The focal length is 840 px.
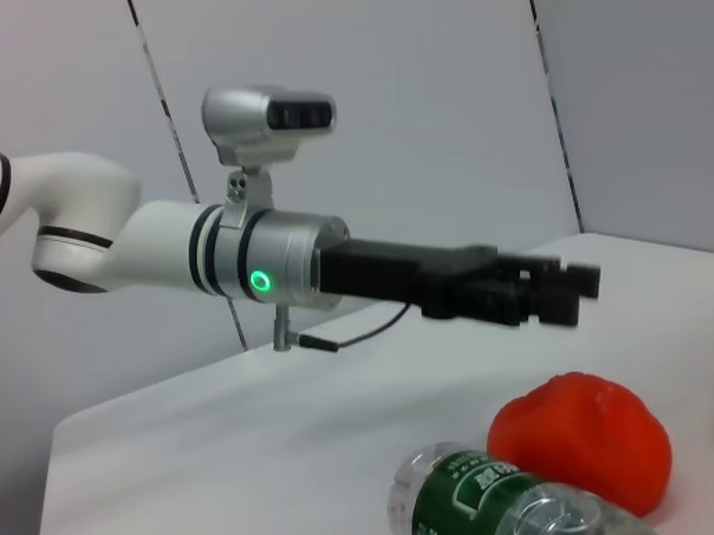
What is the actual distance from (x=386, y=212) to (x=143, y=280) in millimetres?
406

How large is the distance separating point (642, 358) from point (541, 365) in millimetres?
72

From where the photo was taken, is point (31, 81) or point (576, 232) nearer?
point (31, 81)

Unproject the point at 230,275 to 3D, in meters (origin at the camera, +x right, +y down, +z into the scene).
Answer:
(-0.075, 0.005, 0.500)

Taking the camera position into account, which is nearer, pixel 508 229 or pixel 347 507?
pixel 347 507

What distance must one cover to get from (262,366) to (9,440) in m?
0.262

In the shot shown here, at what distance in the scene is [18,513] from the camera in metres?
0.849

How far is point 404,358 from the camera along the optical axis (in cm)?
71.4

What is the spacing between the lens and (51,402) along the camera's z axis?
0.839 metres

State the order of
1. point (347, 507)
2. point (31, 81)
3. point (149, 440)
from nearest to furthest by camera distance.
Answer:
point (347, 507) → point (149, 440) → point (31, 81)

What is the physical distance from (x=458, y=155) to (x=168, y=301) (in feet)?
1.120

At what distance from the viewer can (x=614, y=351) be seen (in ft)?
1.986

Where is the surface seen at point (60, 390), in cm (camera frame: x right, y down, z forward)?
(-29.2, 12.1, 83.9)

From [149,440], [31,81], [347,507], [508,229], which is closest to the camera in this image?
[347,507]

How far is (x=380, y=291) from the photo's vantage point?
468 mm

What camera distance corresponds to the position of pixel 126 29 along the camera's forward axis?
801mm

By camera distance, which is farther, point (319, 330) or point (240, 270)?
point (319, 330)

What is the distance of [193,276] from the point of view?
512 millimetres

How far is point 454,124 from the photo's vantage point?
0.898 metres

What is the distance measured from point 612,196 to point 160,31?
1.584ft

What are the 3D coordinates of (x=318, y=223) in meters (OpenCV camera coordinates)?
(-0.023, -0.026, 0.489)

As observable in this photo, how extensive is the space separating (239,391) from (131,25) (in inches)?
14.16

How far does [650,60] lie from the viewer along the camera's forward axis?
29.25 inches
